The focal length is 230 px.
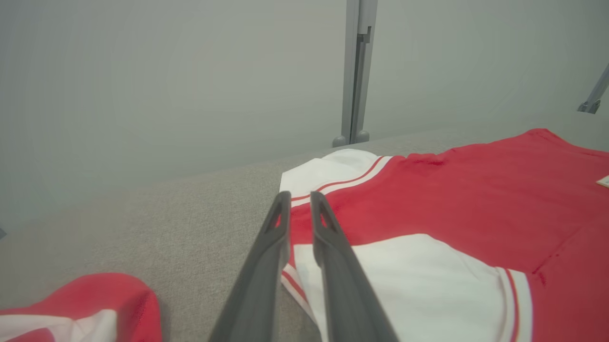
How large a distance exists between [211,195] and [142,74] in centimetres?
35.7

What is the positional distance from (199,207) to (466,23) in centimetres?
72.9

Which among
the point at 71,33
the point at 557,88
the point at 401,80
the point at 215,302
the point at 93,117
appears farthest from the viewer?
the point at 557,88

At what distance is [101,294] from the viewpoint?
135mm

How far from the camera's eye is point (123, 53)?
1.362 ft

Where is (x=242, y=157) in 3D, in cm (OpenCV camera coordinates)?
(-15.8, -6.1, 59.5)

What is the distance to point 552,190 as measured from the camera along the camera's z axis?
8.60 inches

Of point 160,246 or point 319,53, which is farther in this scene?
point 319,53

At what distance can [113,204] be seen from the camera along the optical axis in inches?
10.76

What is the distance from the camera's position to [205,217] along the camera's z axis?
231 millimetres

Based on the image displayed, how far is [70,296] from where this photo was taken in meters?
0.146

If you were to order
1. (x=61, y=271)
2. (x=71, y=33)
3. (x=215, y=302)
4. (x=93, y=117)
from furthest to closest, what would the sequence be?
(x=93, y=117) → (x=71, y=33) → (x=61, y=271) → (x=215, y=302)

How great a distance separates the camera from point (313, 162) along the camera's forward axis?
0.877 ft

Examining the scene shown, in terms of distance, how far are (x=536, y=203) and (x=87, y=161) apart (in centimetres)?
75.7

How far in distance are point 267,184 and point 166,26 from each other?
38.2 cm

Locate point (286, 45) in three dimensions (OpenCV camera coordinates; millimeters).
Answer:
(-38, -287, 486)

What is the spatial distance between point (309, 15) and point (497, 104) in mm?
662

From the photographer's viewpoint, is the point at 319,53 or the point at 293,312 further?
the point at 319,53

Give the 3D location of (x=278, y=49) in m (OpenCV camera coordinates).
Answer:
(-0.055, -0.278, 0.485)

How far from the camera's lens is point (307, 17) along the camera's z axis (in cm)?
46.8

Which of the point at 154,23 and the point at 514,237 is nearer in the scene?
the point at 514,237

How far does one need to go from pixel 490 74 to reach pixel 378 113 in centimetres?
35.4

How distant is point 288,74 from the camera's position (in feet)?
1.697
